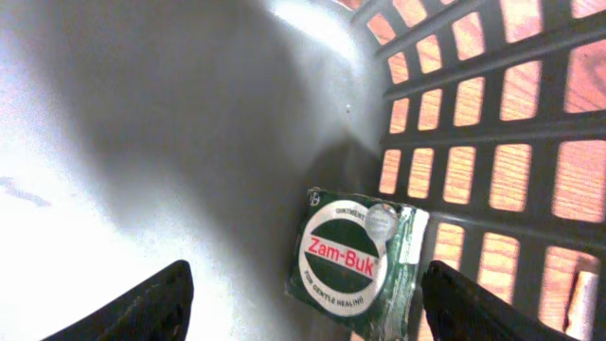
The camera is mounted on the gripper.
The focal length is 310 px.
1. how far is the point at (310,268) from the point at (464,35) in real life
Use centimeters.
Around 14.1 cm.
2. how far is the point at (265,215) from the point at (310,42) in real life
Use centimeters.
Around 11.2 cm.
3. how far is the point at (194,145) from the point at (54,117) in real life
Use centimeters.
Around 6.5 cm.
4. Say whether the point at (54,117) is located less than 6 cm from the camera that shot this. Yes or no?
No
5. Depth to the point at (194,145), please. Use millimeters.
That's 170 mm.
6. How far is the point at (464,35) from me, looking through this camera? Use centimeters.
The camera is 14.6 cm from the point at (464,35).
